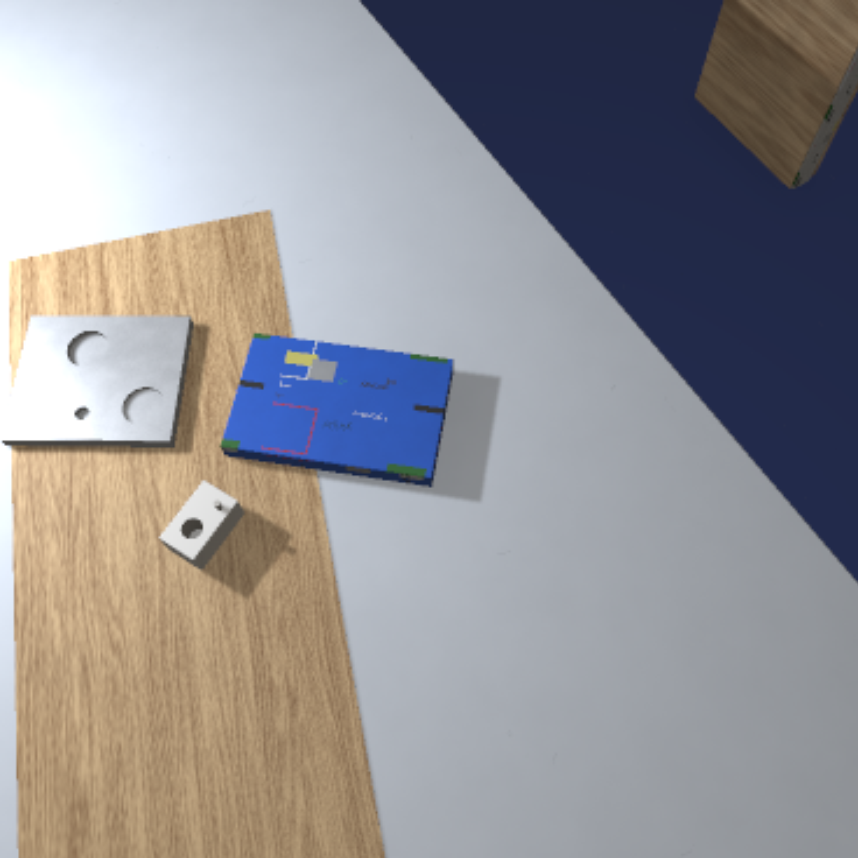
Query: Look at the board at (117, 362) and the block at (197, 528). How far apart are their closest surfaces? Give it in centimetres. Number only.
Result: 6.0
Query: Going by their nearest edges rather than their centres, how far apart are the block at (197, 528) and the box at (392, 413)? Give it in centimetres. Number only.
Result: 3.7
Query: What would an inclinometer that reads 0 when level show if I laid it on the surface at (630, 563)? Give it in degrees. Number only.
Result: 0
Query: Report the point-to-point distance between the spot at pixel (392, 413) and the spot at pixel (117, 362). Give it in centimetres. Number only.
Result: 27.1
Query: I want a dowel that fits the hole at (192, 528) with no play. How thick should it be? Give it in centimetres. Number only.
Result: 1.9
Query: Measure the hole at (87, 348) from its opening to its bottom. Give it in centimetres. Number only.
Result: 0.6
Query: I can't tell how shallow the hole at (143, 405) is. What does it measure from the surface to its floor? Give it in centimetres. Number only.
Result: 0.4
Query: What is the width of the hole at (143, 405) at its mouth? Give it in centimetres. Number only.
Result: 3.9
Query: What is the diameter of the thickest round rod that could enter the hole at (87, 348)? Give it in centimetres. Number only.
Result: 4.0
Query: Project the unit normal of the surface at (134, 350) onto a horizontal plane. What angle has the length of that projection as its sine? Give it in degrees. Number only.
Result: 0
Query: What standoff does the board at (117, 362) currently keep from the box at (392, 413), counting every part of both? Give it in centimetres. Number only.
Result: 4.9
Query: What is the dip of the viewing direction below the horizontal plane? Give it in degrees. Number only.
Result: 63
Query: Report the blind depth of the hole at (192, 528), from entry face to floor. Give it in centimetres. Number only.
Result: 2.6
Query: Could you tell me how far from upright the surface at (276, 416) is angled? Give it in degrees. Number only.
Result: 90
